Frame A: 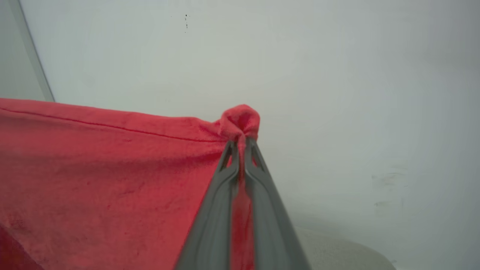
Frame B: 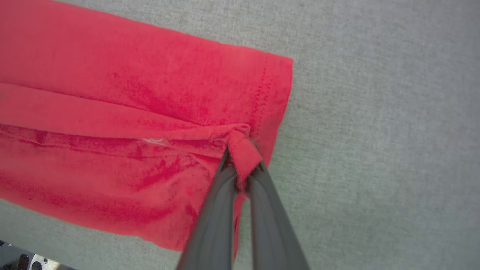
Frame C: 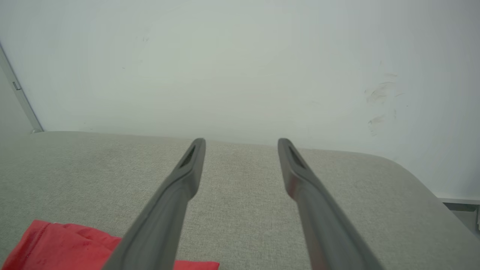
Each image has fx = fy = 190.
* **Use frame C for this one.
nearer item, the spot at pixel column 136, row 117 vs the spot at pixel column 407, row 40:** spot at pixel column 407, row 40
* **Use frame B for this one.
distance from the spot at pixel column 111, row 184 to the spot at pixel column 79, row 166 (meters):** 0.024
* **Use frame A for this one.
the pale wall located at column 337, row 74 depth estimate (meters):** 0.467
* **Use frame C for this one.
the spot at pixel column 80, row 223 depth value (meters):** 0.255
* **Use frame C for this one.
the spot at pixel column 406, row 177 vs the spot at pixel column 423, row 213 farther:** spot at pixel column 406, row 177
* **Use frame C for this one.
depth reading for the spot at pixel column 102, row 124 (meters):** 0.759
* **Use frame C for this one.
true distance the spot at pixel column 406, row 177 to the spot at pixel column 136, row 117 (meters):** 0.846
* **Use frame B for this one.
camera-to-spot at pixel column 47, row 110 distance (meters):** 0.109
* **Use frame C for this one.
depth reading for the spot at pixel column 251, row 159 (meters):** 0.410
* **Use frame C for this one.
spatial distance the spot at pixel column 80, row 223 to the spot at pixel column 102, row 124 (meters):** 0.633
